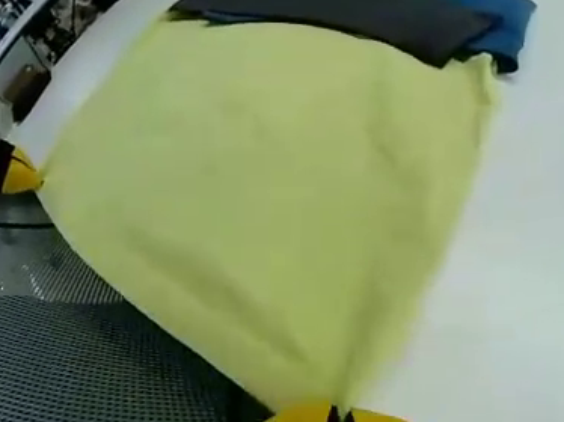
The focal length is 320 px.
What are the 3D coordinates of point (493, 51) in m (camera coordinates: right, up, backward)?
(0.131, 0.114, -0.158)

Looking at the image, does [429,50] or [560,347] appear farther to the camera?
[429,50]

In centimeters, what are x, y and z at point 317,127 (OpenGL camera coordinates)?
(1.9, 4.7, -17.3)

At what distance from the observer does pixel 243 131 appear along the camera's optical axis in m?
0.185

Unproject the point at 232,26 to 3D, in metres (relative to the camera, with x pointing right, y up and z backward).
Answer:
(-0.050, 0.168, -0.251)

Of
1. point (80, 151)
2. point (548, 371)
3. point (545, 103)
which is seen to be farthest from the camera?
point (80, 151)

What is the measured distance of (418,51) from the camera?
0.181 m

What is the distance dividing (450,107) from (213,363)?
0.606 feet

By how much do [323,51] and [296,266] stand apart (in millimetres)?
151

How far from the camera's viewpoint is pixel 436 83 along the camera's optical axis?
0.168m

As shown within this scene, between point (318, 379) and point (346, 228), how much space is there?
0.068m

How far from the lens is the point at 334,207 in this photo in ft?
0.489

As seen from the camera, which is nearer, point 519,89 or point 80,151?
point 519,89

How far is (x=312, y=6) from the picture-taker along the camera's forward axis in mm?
230

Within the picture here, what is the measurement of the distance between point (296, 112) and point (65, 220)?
0.183 meters

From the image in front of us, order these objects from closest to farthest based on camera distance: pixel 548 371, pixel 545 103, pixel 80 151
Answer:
pixel 548 371
pixel 545 103
pixel 80 151

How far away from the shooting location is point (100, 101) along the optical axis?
274mm

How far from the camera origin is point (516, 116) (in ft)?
0.486

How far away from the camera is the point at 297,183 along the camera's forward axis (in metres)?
0.160

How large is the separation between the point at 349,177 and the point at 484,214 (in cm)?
7.0

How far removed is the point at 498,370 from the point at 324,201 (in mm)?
114

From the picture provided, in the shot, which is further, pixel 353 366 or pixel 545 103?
pixel 545 103

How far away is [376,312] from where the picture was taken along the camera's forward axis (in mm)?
123
